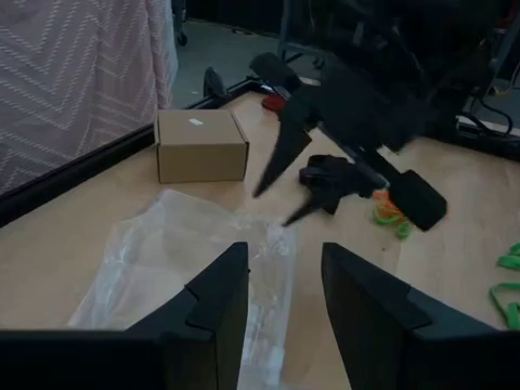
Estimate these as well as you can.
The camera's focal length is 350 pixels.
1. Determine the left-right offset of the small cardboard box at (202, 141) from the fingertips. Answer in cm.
7.0 to the left
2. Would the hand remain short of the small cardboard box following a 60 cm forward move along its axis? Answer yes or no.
no
